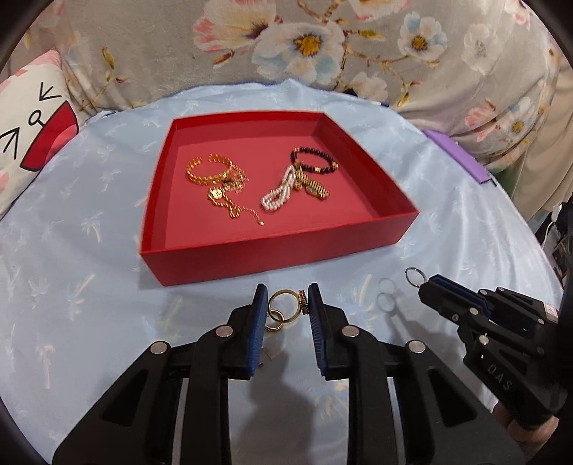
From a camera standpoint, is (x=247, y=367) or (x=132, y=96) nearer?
(x=247, y=367)

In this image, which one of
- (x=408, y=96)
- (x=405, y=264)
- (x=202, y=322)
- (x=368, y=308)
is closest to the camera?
(x=202, y=322)

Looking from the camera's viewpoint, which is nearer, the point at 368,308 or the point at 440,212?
the point at 368,308

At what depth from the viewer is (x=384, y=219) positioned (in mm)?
175

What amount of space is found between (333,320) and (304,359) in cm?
7.7

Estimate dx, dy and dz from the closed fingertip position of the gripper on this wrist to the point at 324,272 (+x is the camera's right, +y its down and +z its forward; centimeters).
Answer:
(3.3, 0.1, 6.0)

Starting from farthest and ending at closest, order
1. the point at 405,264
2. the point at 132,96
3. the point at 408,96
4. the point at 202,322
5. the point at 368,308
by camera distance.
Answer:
the point at 408,96 → the point at 132,96 → the point at 405,264 → the point at 368,308 → the point at 202,322

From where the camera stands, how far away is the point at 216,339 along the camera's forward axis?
70 millimetres

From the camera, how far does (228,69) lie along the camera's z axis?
40.5cm

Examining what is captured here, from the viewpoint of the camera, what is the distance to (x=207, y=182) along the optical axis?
0.794 feet

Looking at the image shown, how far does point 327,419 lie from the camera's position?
0.110m

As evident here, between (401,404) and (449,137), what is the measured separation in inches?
33.32

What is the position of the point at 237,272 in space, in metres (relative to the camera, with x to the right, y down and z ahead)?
(-0.038, 0.032, 0.170)

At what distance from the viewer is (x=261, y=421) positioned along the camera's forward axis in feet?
0.346

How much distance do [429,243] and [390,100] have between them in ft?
1.702

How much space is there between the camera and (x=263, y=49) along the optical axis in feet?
1.227

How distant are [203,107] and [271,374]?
44.7cm

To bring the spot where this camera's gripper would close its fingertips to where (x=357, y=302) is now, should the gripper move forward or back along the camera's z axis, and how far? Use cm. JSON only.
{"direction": "forward", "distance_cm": 4.5}

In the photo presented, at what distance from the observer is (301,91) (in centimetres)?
43.1

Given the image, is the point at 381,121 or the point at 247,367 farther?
the point at 381,121

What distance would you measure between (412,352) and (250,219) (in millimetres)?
186

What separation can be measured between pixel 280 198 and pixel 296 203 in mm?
22

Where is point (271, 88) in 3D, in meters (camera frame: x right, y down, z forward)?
(-0.036, -0.340, 0.440)

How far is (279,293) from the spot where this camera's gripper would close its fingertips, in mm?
38

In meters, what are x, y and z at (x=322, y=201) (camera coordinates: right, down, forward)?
(0.041, -0.035, 0.251)

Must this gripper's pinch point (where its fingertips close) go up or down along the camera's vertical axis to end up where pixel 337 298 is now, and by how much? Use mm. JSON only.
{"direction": "down", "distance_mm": 21}

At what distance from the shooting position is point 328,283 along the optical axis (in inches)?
7.26
